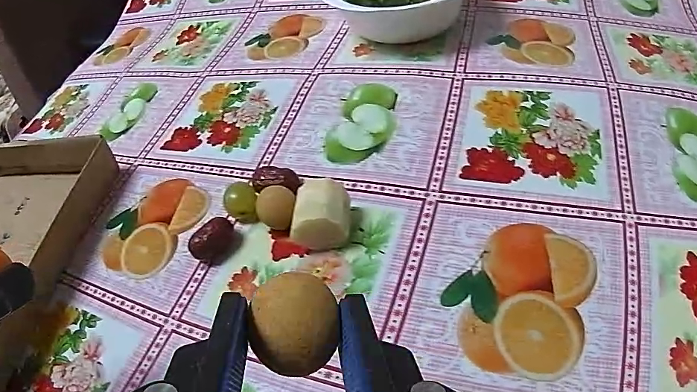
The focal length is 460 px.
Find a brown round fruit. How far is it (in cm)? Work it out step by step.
Pixel: (295, 323)
Edges: (293, 271), (293, 377)
Span in the image = 377 − 271 = 106 px
True span ≈ 2.6 cm
Depth = focal length × true span / span in the image = 460 × 2.6 / 106 = 11.3 cm
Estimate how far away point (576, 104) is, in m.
0.278
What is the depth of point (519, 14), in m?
0.379
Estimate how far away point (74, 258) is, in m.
0.316
